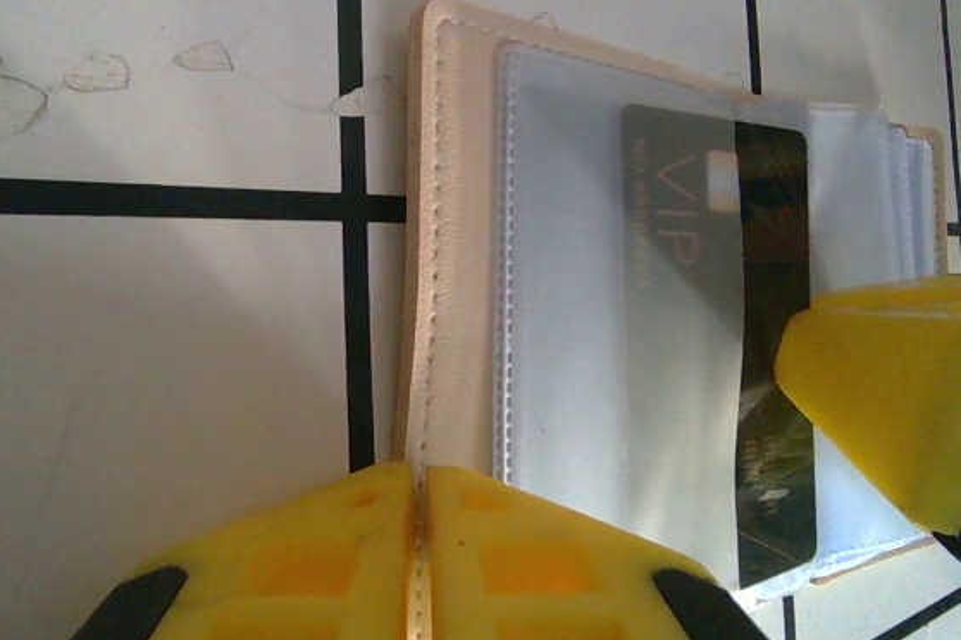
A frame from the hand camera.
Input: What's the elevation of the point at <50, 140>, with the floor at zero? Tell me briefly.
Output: It's 0.0 cm up.
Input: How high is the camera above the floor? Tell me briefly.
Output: It's 8.5 cm up.
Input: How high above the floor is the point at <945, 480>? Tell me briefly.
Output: It's 4.1 cm up.
